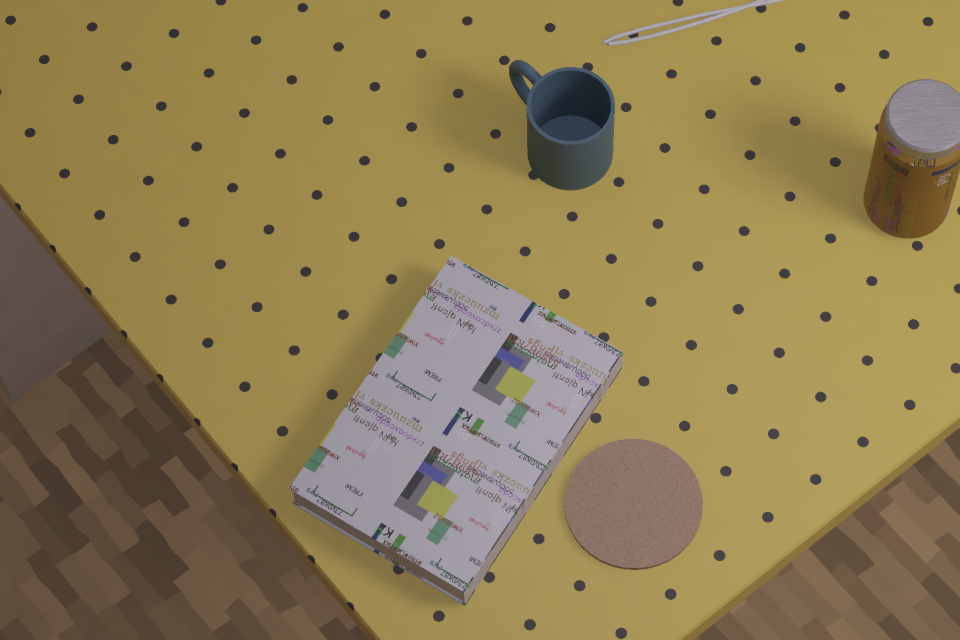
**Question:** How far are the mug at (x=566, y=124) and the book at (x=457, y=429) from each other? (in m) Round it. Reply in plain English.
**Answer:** It comes to 0.3 metres.

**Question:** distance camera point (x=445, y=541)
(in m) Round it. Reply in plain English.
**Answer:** 2.1 metres, roughly.

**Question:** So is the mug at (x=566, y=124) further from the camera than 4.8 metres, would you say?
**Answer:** No.

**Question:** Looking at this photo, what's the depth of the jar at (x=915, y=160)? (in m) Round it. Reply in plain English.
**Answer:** 2.1 metres, roughly.

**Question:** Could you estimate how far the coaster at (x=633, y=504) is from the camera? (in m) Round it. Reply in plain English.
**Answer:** It's about 2.1 metres away.

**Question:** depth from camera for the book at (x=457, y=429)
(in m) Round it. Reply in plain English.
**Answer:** It's about 2.1 metres away.

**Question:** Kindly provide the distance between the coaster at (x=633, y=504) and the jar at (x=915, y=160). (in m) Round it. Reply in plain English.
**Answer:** Estimated: 0.3 metres.

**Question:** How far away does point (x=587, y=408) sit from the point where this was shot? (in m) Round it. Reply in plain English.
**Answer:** Looks like 2.1 metres.

